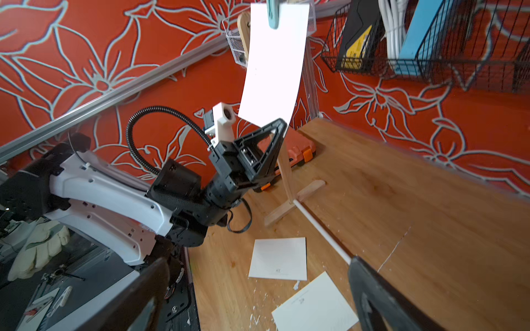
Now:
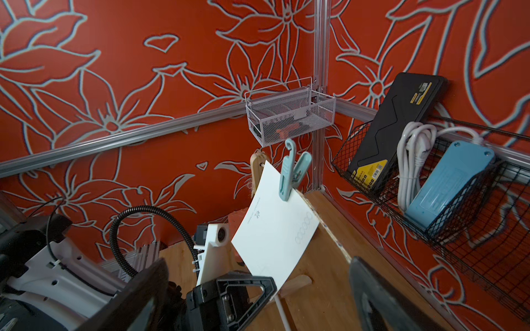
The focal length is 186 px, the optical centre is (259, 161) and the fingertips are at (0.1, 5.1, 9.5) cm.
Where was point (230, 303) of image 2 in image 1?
[249, 153]
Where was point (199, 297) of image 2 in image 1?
[220, 150]
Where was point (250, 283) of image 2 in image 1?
[262, 131]
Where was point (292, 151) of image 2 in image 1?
out of view
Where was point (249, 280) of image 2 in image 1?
[261, 129]
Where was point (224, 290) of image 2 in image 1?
[241, 145]
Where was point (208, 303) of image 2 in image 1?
[230, 156]
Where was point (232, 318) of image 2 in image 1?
[254, 161]
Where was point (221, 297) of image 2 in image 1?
[240, 151]
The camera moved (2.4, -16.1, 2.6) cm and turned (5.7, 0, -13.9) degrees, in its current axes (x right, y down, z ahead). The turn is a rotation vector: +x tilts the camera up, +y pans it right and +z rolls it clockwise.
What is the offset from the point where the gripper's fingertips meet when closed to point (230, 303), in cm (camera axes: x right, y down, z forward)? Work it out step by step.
Match in image 1: (249, 153)
Lens distortion: small, but non-square pixels can throw off triangulation
Estimated depth: about 24.7 cm
Right of the camera: about -3.8 cm
Down from the camera: about 17.6 cm
From the fingertips = (right, down, depth) - fingertips = (-3.8, 17.6, 24.7) - (0.1, 5.1, 9.5) = (-3.9, 12.5, 15.2) cm
If I closed now, would that point be between the fingertips? no
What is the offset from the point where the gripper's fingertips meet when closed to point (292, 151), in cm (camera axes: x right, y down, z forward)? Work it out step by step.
Match in image 1: out of view, so can't triangulate
Estimated depth: about 16.4 cm
Right of the camera = (x - centre x) * depth / focal length = (292 - 259) * 16.4 / 186 = 2.9 cm
Down from the camera = (y - centre y) * depth / focal length = (151 - 161) * 16.4 / 186 = -0.9 cm
From the fingertips = (right, down, depth) - fingertips = (2.9, -0.9, 16.4) - (0.1, 5.1, 9.5) = (2.8, -6.0, 6.9) cm
If I closed now, would that point be between the fingertips? no
